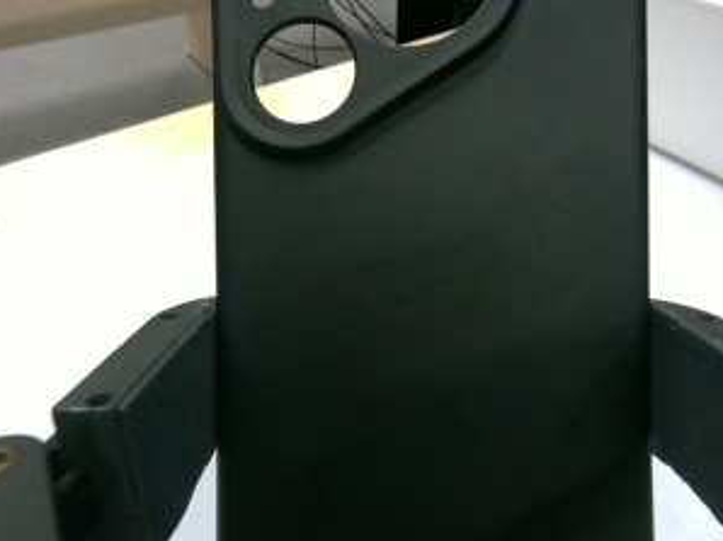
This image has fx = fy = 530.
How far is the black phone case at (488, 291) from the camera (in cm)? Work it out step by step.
Actual span ≈ 7.1 cm
Edges: (219, 291), (646, 291)
Span in the image = 646 - 219 = 427 px
Depth = focal length * actual span / span in the image = 530 * 7.1 / 427 = 8.8 cm
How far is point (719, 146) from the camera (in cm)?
31.9
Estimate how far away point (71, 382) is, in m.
0.216
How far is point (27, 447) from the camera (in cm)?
6.2
